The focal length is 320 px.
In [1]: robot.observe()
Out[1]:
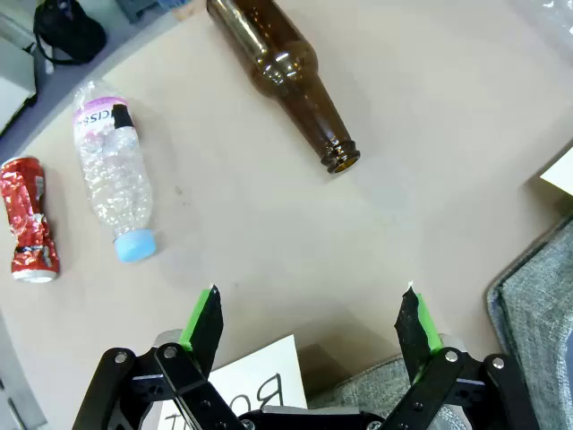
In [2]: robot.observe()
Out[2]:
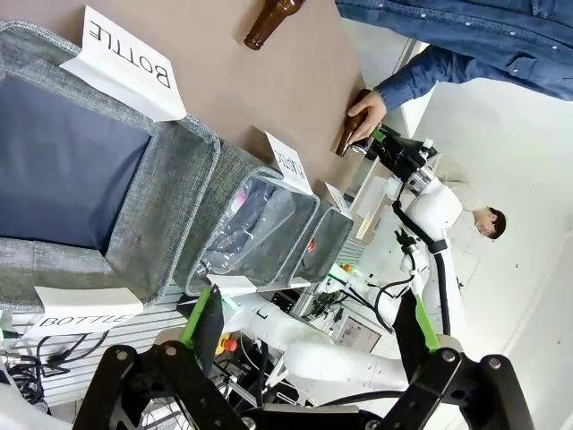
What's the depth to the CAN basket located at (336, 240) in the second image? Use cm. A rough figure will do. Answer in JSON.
{"value_cm": 99}

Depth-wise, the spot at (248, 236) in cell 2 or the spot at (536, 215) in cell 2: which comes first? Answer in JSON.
{"value": "spot at (248, 236) in cell 2"}

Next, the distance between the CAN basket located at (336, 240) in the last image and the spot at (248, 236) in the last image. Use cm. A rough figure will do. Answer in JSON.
{"value_cm": 41}

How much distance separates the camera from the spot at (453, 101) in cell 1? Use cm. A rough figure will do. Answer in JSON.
{"value_cm": 23}

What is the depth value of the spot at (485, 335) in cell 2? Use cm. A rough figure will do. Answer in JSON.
{"value_cm": 289}

